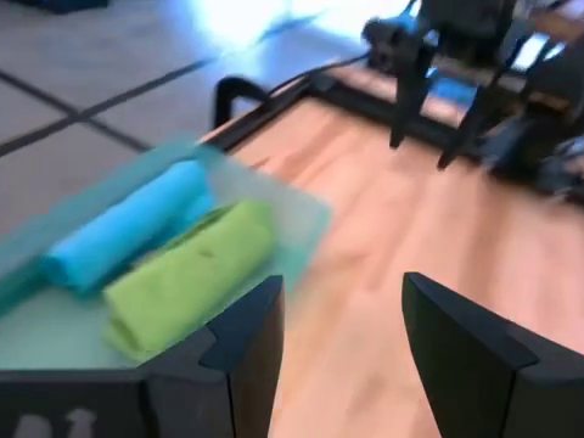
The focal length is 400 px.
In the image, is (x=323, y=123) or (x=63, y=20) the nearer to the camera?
(x=323, y=123)

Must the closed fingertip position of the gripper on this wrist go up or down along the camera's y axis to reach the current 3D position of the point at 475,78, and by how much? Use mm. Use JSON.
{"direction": "up", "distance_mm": 137}

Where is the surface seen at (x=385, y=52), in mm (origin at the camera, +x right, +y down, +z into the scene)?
(83, -148, 348)

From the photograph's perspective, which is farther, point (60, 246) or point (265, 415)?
point (60, 246)

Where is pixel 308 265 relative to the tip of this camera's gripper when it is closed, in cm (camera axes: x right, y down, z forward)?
(0.3, 2.7, 28.5)

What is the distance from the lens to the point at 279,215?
17.20 inches

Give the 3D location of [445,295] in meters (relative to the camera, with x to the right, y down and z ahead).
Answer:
(0.035, 0.017, 0.089)

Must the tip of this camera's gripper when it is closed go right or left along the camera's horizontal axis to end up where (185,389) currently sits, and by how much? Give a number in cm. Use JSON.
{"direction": "left", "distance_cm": 2.5}

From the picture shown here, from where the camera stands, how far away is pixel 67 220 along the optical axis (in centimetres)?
33.8

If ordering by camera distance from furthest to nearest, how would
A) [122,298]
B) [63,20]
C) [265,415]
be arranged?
[63,20], [122,298], [265,415]

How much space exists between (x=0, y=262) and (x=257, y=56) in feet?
7.778

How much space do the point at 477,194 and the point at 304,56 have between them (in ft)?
7.419

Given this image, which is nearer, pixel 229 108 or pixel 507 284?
pixel 507 284

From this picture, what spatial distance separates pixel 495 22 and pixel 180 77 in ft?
6.780

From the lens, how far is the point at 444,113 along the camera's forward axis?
729 mm

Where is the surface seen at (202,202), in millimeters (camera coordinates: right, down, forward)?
(-89, -16, 396)

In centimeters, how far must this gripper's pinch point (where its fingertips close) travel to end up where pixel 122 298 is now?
21.6

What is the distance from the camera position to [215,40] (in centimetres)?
257.1

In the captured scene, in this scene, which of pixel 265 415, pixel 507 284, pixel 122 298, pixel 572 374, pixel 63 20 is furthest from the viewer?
pixel 63 20

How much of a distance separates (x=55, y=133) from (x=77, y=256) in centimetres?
157.2

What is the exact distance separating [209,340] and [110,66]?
2383 millimetres

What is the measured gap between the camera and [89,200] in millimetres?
362

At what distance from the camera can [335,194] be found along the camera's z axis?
1.606ft

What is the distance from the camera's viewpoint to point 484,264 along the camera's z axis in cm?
44.6

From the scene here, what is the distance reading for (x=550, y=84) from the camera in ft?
0.957

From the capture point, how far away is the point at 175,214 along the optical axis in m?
0.375

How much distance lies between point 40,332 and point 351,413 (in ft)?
0.779
